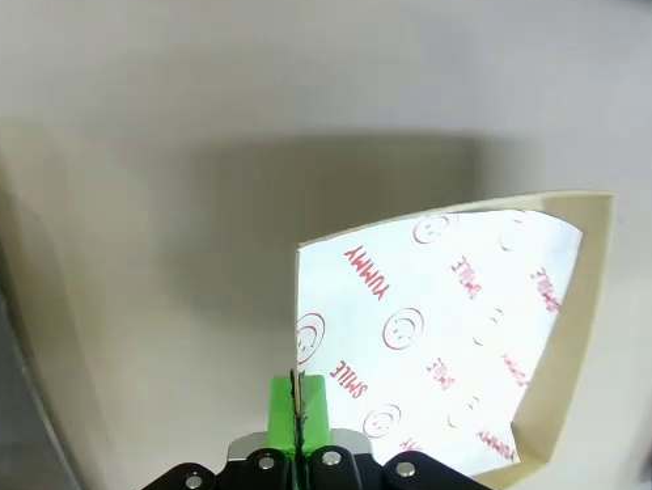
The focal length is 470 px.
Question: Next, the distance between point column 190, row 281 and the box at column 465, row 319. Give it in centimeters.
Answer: 12.1

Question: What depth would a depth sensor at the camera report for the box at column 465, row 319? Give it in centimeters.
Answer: 17.4

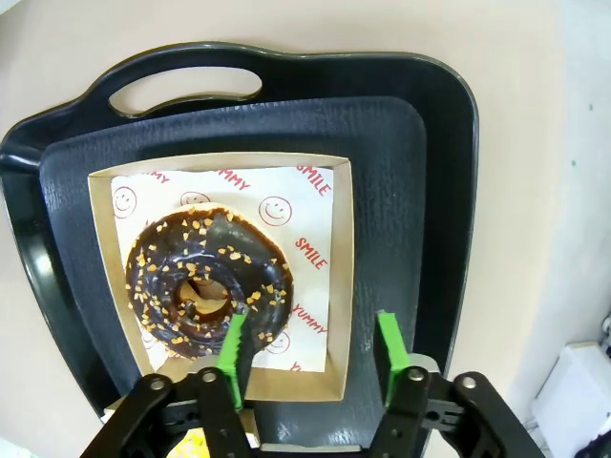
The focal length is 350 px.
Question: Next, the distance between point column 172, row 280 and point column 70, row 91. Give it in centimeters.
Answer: 14.0

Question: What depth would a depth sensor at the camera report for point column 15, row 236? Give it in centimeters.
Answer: 17.7

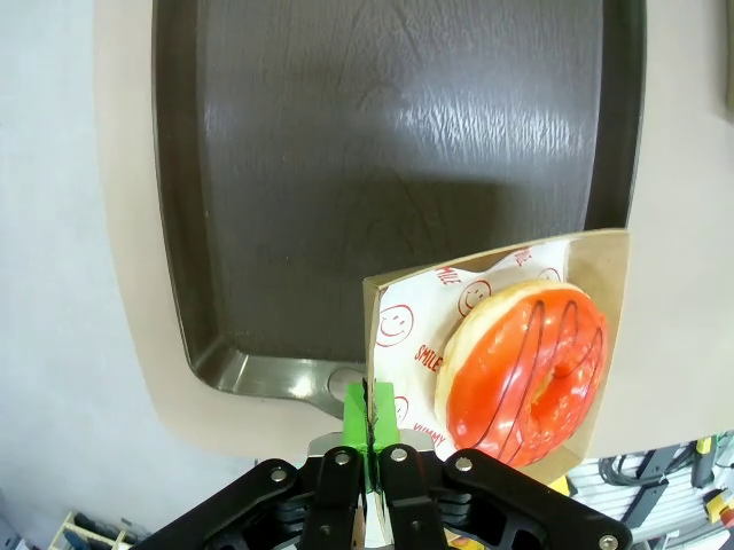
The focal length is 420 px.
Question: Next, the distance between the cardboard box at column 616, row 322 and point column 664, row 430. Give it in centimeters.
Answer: 26.7

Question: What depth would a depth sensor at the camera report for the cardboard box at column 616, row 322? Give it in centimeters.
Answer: 18.2

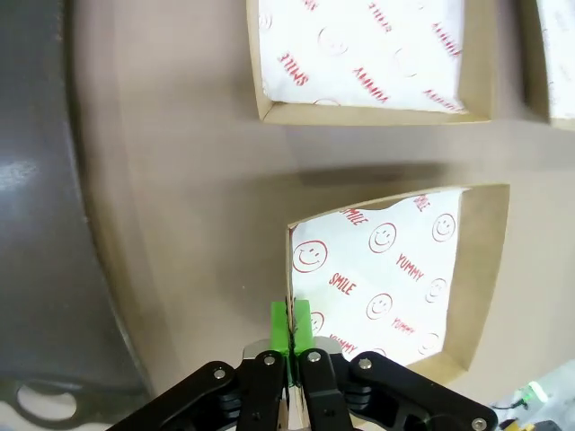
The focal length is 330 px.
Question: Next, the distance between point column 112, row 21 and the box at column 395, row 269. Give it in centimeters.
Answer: 22.1

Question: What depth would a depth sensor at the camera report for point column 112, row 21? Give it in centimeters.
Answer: 14.2

